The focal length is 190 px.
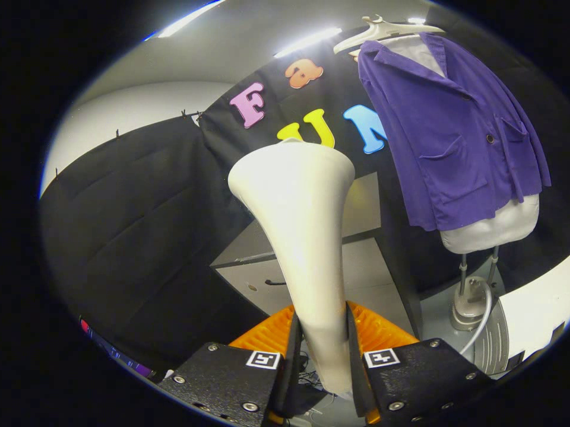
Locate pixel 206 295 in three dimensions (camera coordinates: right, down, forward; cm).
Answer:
(-48.2, 53.0, 97.7)

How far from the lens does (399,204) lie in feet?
2.607

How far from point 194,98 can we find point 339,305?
2549mm

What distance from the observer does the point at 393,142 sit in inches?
14.05

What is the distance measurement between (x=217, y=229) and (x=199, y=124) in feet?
2.886

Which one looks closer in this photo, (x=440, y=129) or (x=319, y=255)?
(x=319, y=255)

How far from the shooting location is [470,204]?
25.9 centimetres

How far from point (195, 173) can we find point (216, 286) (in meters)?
0.784

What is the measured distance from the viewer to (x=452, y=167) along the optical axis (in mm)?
275

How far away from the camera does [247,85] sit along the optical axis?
96.4cm

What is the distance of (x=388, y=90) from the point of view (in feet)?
0.914

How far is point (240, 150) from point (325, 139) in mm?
522

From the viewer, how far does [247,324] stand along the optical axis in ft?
3.478

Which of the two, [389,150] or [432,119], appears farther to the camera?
[389,150]

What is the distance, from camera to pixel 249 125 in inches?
41.60

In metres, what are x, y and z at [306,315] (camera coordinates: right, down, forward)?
(0.010, 0.073, 0.106)

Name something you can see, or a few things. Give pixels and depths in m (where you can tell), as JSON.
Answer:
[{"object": "pale hanger", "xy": [378, 30]}, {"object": "light padded form", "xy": [496, 228]}, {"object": "grey cabinet", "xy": [363, 273]}, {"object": "purple jacket", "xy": [451, 136], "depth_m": 0.253}, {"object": "pale hose", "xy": [483, 322]}]
